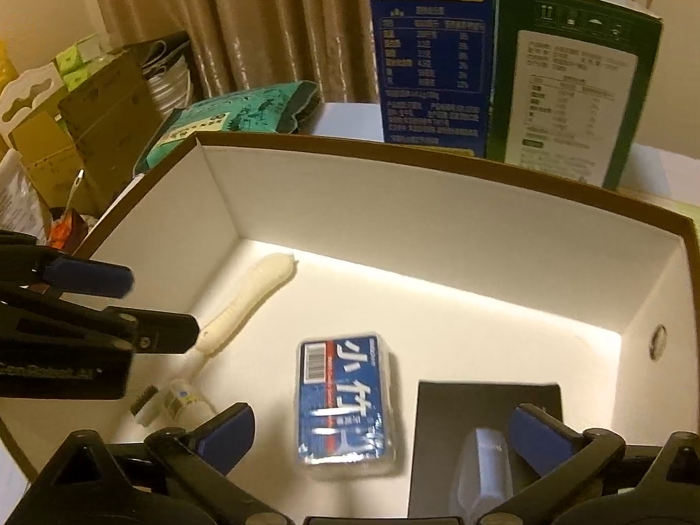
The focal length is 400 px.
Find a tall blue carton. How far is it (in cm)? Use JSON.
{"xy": [430, 48], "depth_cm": 25.0}
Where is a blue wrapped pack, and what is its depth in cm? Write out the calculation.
Location: (344, 402)
Endpoints: (297, 402), (385, 398)
Size in the image = sqrt((385 - 297)^2 + (402 - 398)^2) = 88 px
Real size ≈ 4.9 cm
Depth = focal length * real size / size in the image = 400 * 4.9 / 88 = 22.3 cm
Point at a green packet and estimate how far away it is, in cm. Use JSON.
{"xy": [245, 112], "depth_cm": 38.8}
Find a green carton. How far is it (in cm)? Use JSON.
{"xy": [573, 90], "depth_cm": 24.3}
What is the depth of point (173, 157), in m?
0.245
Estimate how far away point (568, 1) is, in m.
0.188
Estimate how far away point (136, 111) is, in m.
0.896
